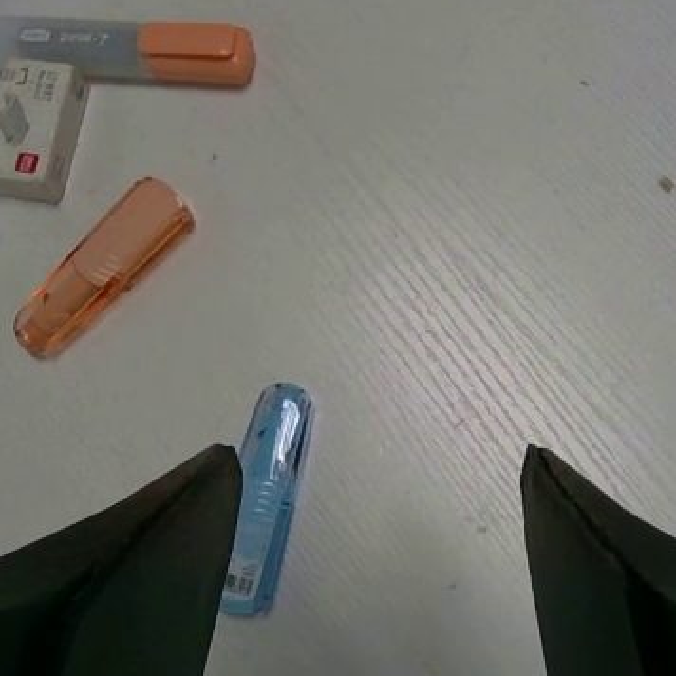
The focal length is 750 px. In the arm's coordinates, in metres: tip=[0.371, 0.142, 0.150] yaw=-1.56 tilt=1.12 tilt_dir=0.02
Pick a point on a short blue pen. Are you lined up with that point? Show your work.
Short blue pen: at (268, 498)
Going straight down, the gripper lands at: (405, 508)
Gap right in the picture ≈ -0.050 m
Gap up in the picture ≈ 0.003 m
Picture right, in the arm's axes = (cos(yaw), sin(yaw)) = (cos(-1.56), sin(-1.56)) = (0.011, -1.000)
Picture up, in the arm's axes = (-sin(yaw), cos(yaw)) = (1.000, 0.011)
Move = gap right * picture right + gap up * picture up = -0.050 * (0.011, -1.000) + 0.003 * (1.000, 0.011) = (0.002, 0.050) m
New position = tip + move = (0.371, 0.142) + (0.002, 0.050) = (0.373, 0.192) m
Length of the move = sqrt(0.002^2 + 0.050^2) = 0.050 m
Lined up (within 0.02 m)? 0.050 >= 0.02, so no
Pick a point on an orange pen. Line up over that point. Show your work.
Orange pen: at (105, 266)
Going straight down, the gripper lands at: (405, 508)
Gap right in the picture ≈ -0.118 m
Gap up in the picture ≈ 0.092 m
Picture right, in the arm's axes = (cos(yaw), sin(yaw)) = (cos(-1.56), sin(-1.56)) = (0.011, -1.000)
Picture up, in the arm's axes = (-sin(yaw), cos(yaw)) = (1.000, 0.011)
Move = gap right * picture right + gap up * picture up = -0.118 * (0.011, -1.000) + 0.092 * (1.000, 0.011) = (0.091, 0.119) m
New position = tip + move = (0.371, 0.142) + (0.091, 0.119) = (0.462, 0.261) m
Length of the move = sqrt(0.091^2 + 0.119^2) = 0.150 m
Lined up before the move (within 0.02 m)? 0.150 >= 0.02, so no
